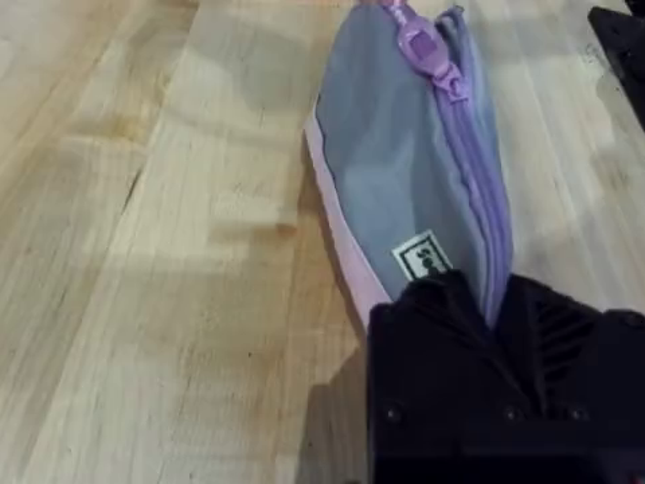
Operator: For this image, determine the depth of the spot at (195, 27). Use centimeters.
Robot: Approximately 36.9 centimeters.
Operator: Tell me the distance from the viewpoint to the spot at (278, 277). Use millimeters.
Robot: Approximately 258 millimeters.
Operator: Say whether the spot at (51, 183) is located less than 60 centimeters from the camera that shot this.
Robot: Yes.
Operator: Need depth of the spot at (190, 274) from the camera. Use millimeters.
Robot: Depth: 249 millimeters.
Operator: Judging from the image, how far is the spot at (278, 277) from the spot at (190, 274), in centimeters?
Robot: About 4.4 centimeters apart.
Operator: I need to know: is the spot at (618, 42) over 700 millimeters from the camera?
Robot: No.
